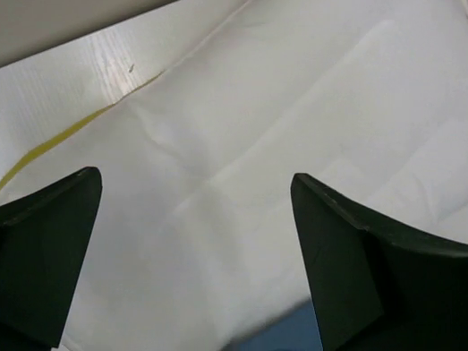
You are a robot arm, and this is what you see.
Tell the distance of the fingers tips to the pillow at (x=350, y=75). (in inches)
10
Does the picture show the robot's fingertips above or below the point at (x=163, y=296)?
above
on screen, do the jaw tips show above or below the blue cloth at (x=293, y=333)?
above
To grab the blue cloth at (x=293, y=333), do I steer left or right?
right
